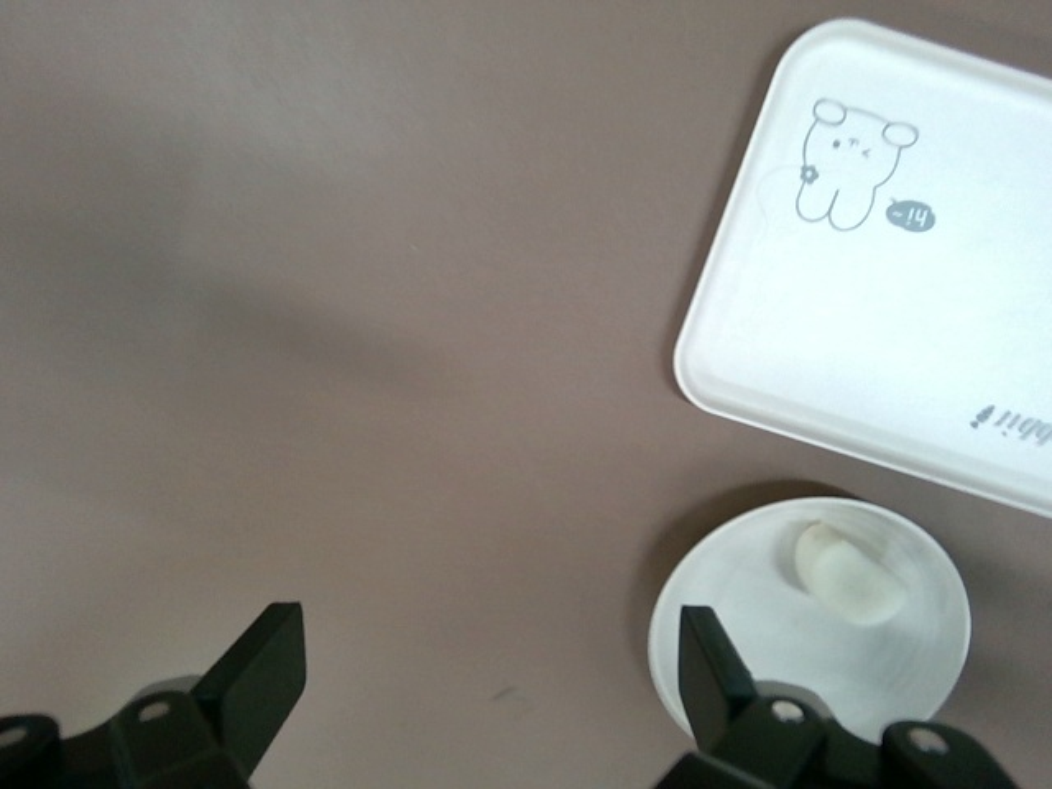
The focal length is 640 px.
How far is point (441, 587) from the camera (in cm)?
43.8
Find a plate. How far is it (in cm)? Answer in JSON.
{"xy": [878, 674], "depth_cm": 43.1}
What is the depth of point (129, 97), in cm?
37.0
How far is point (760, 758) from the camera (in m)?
0.093
